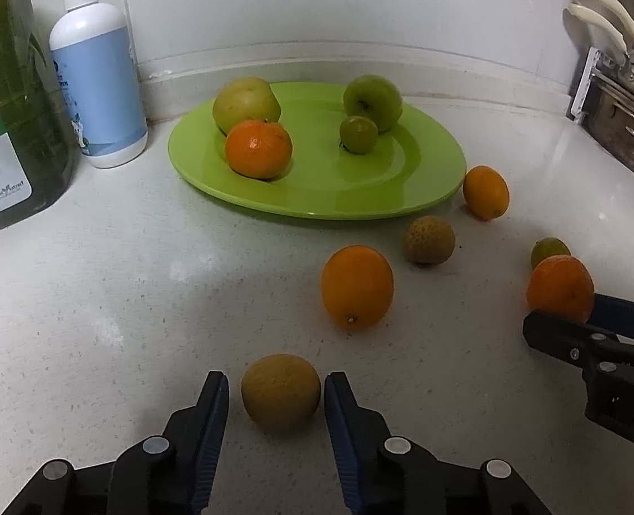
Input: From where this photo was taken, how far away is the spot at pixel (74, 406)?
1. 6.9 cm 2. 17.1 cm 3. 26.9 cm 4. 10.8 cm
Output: 4
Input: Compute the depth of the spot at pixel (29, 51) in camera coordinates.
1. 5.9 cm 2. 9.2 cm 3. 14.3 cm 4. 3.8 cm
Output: 3
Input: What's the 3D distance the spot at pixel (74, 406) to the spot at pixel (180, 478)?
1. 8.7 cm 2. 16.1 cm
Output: 1
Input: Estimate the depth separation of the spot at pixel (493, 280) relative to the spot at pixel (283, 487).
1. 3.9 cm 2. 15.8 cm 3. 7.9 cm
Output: 3
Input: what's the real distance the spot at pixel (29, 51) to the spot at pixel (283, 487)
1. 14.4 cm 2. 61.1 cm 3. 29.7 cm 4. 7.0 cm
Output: 3
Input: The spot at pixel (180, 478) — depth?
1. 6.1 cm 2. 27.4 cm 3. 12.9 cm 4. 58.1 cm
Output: 1
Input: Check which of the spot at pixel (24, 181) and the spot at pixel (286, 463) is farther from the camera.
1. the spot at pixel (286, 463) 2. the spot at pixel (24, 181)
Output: 2
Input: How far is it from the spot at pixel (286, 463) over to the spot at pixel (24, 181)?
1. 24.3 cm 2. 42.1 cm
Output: 1
